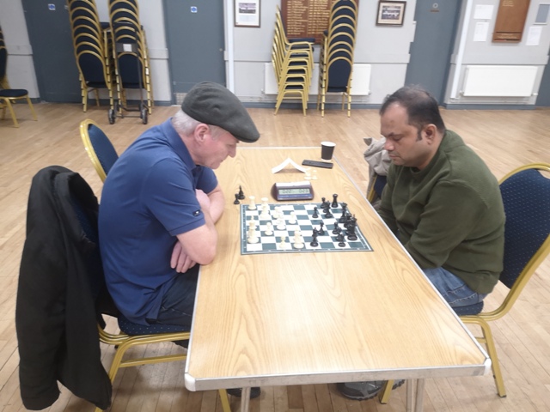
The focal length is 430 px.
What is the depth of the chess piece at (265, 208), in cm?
185.0
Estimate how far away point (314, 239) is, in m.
1.60
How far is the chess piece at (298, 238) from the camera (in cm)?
160.8
